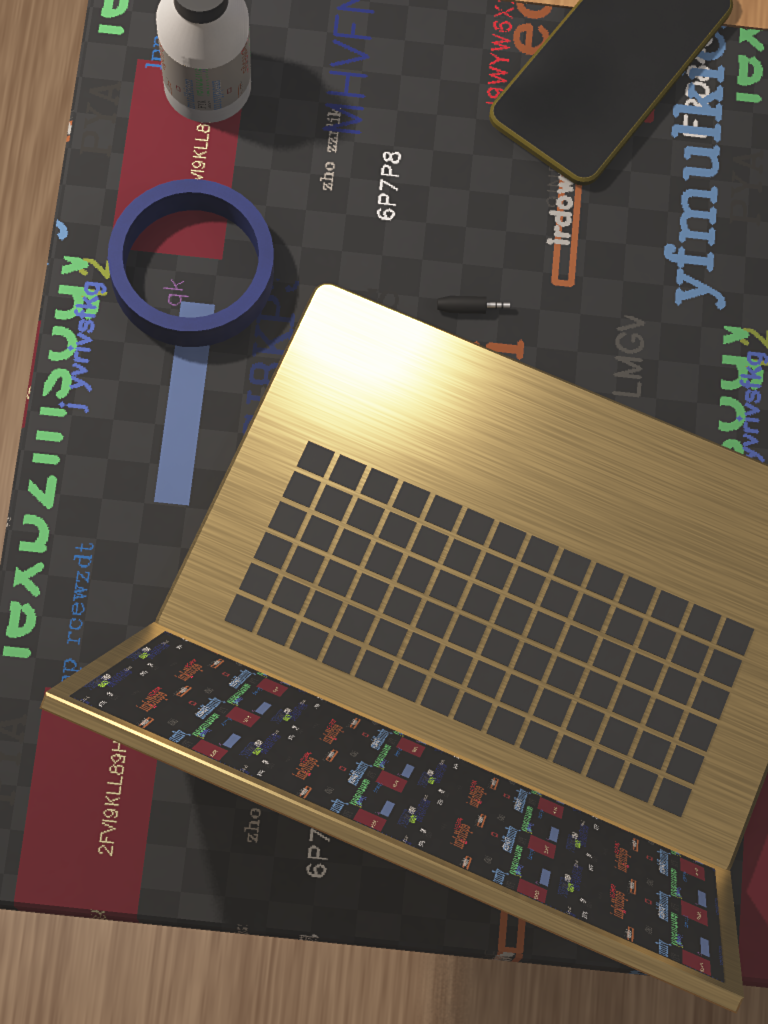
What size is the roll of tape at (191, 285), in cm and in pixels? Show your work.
True size ≈ 9.6 cm
Endpoints: (191, 179), (191, 346)
Apparent size = 346 - 179 = 167 px
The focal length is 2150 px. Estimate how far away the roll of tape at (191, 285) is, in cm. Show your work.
Depth = focal length × true size / apparent size = 2150 × 9.6 / 167 = 123.6 cm
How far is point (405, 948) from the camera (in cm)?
112.8
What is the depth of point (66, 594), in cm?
116.3
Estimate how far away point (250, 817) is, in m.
1.13
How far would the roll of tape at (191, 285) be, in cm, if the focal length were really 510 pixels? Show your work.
Depth = focal length × true size / apparent size = 510 × 9.6 / 167 = 29.3 cm
